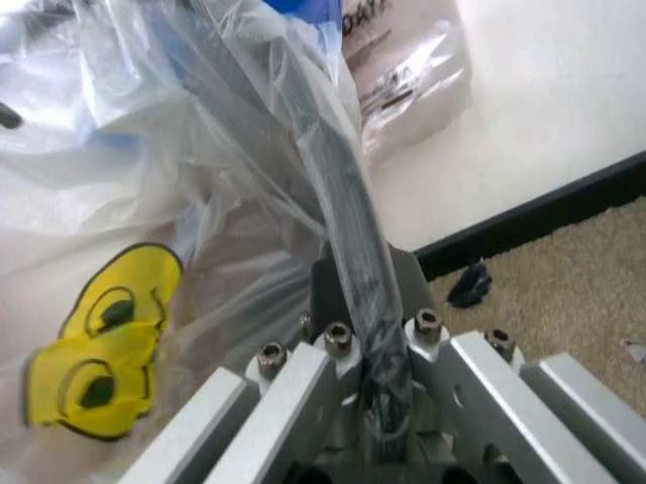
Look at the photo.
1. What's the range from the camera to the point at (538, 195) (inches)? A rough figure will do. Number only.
16
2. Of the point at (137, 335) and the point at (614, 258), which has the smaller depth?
point at (137, 335)
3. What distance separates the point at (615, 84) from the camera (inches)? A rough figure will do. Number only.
13
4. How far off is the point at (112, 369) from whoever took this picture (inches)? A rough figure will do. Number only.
5
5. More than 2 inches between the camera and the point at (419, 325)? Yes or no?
Yes
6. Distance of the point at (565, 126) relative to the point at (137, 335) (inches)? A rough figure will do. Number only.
17
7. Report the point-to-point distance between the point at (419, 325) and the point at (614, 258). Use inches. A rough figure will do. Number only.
16
